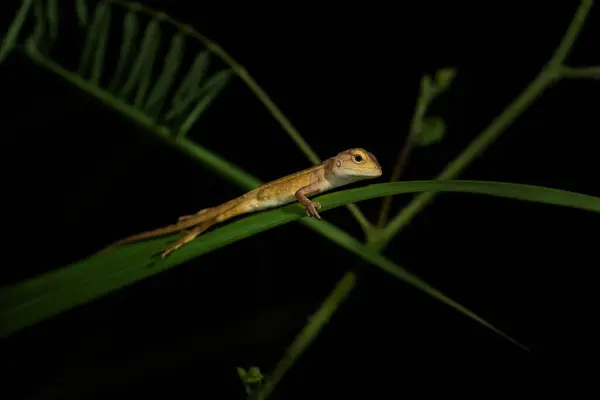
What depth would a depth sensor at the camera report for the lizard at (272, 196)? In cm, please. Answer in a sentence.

The lizard at (272, 196) has a depth from the camera of 25.4 centimeters.

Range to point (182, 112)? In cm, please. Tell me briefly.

In camera coordinates, point (182, 112) has a depth of 24.6 centimeters.

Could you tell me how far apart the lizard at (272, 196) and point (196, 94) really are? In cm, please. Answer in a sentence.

Measured in 3D, the distance from the lizard at (272, 196) to point (196, 94) is 3.3 centimeters.

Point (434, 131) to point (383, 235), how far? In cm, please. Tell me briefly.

The distance separating point (434, 131) and point (383, 235) is roughly 3.2 centimeters.

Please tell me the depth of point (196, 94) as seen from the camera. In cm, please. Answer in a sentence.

Relative to the camera, point (196, 94) sits at a depth of 24.7 centimeters.

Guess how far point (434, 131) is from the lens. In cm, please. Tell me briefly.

The image puts point (434, 131) at a depth of 26.3 centimeters.

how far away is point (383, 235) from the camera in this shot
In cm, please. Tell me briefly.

Measured from the camera, point (383, 235) is 25.8 centimeters away.

